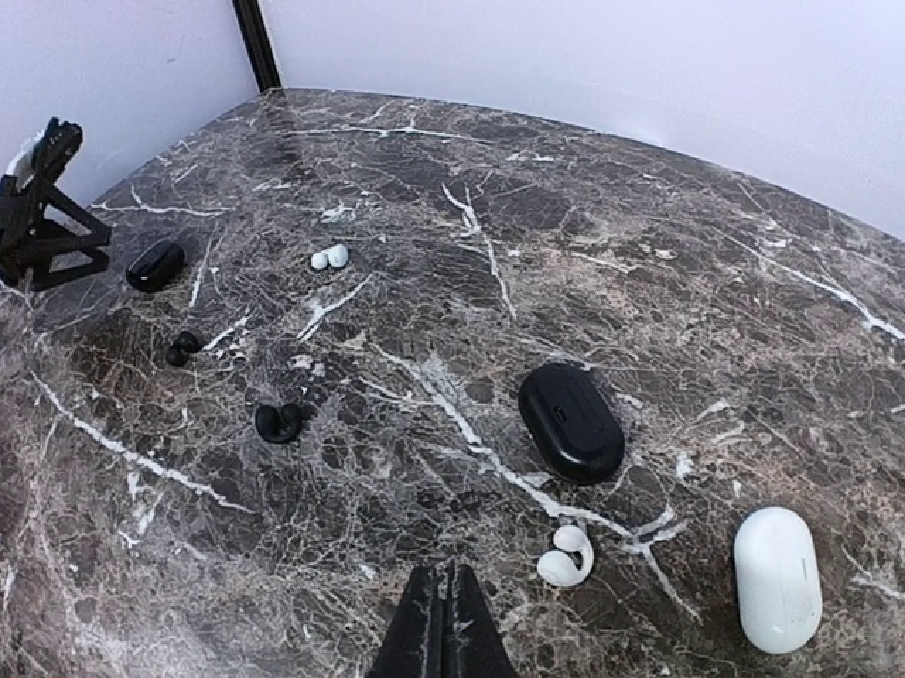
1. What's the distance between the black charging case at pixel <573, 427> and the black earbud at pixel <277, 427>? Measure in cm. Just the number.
15.3
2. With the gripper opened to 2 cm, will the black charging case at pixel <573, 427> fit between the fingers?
No.
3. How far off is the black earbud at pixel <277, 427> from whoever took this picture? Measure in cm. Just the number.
24.9
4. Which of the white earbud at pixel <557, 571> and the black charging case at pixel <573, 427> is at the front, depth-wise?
white earbud
